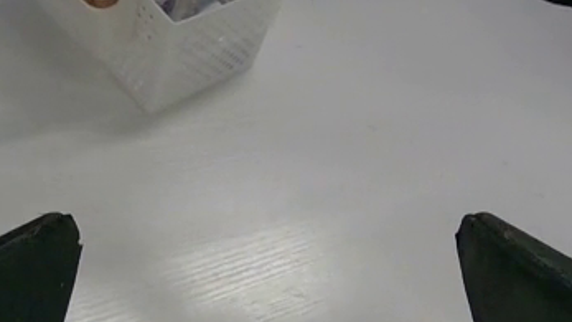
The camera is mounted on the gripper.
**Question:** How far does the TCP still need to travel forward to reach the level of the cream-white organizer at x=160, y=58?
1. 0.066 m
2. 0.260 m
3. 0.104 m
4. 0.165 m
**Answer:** 2.

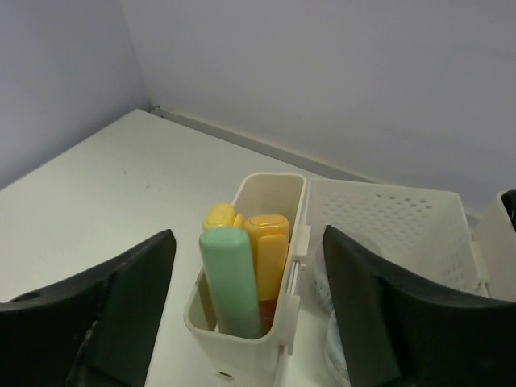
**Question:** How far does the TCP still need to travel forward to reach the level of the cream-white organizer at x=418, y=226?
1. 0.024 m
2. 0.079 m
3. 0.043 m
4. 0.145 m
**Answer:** 2.

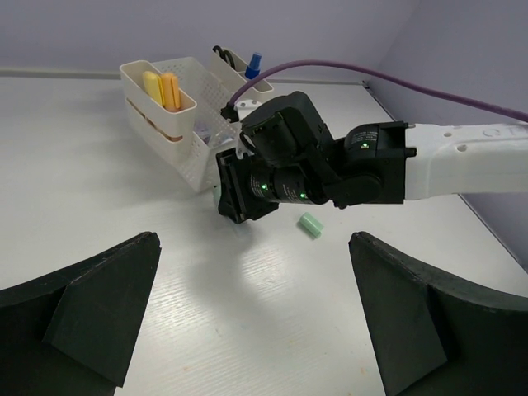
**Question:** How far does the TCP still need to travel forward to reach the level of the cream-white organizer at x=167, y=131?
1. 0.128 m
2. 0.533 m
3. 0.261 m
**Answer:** 3.

